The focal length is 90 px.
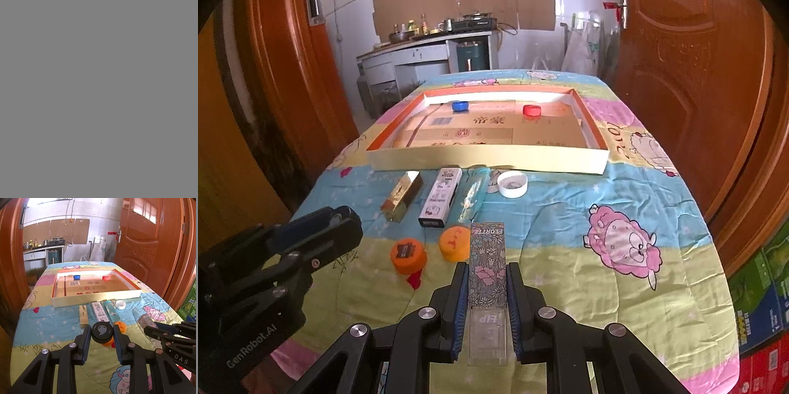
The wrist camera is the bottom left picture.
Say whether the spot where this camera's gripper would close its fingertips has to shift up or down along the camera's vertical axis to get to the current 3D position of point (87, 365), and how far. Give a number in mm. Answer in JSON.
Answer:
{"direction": "down", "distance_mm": 73}

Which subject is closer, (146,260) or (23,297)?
(23,297)

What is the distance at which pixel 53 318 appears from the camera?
0.20m

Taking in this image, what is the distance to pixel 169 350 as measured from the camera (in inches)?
2.72

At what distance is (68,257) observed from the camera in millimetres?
1934

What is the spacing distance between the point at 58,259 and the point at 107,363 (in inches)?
73.80

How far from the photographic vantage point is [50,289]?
1.023 ft

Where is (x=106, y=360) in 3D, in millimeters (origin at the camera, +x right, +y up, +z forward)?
(14, -116, 137)

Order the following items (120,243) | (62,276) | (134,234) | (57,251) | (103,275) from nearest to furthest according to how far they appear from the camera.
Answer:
(62,276), (103,275), (134,234), (120,243), (57,251)

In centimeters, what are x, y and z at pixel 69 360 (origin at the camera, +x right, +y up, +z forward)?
(-2.2, -4.7, 5.5)

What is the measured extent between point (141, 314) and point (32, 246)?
208.0cm

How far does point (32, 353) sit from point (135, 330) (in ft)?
0.78

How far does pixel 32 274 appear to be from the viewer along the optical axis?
62.21 inches

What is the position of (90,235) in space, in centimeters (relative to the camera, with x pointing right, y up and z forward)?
(-19.7, 144.3, 187.2)

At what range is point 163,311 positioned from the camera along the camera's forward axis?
0.896 ft

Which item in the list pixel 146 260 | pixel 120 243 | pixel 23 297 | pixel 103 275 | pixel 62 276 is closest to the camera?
pixel 23 297

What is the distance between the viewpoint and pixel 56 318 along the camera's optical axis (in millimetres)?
207

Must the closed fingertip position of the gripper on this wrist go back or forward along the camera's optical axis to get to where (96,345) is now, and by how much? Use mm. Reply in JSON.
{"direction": "forward", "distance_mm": 35}

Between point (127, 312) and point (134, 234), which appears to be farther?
point (134, 234)

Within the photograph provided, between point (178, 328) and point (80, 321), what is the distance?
200 millimetres

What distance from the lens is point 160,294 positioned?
1.988ft

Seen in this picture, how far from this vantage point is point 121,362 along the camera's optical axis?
61 millimetres

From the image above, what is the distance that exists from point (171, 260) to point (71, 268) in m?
0.68

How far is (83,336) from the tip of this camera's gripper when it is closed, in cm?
4.2

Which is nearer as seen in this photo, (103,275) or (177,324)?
(177,324)

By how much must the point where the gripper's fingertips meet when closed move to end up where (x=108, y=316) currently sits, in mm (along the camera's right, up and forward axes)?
(19, -6, 103)

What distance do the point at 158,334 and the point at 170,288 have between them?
632mm
